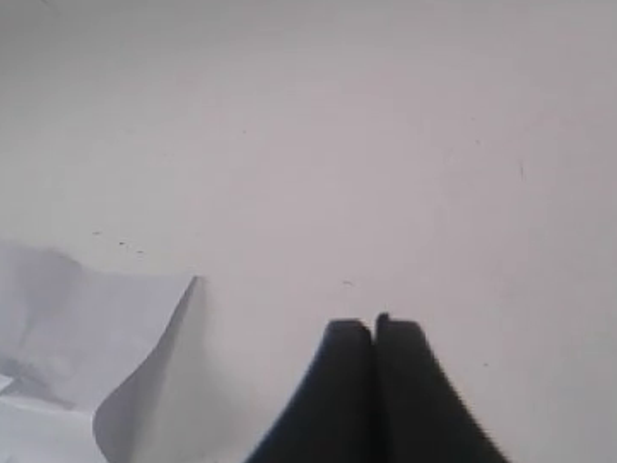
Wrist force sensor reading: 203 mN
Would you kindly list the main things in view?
A white sheet, a pale surface and a dark gripper.
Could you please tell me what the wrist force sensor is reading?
The wrist force sensor is reading 203 mN.
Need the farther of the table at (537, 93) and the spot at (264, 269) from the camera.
The table at (537, 93)
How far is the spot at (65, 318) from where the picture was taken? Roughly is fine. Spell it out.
Forty-two centimetres
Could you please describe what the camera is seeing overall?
The view is mostly a plain, pale surface with a few small dark marks on it. A thin white sheet that looks like paper lies at the lower left, and the dark gripper reaches in from the bottom edge.
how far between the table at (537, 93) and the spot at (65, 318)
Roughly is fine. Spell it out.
Thirty centimetres
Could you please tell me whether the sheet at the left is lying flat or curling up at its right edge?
Curling up.
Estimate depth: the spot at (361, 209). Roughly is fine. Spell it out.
Forty-six centimetres
